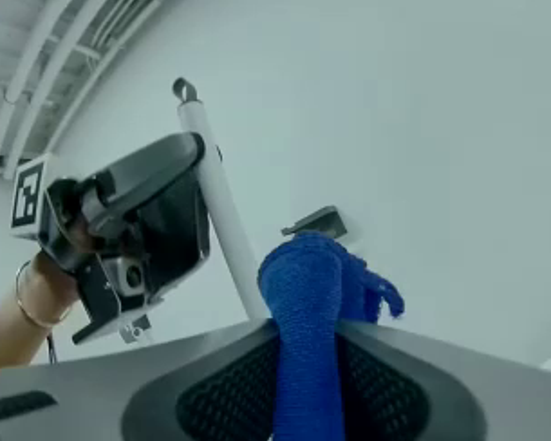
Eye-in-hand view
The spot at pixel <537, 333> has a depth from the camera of 0.58 m.
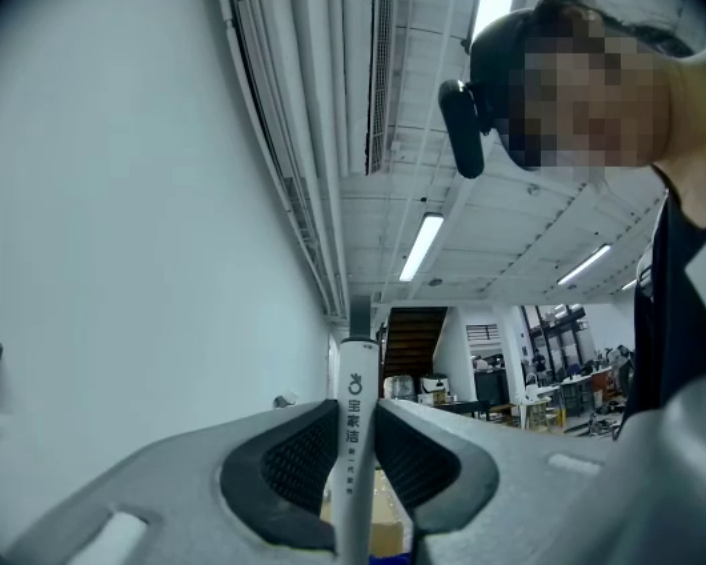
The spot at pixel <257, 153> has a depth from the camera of 1.27 m.
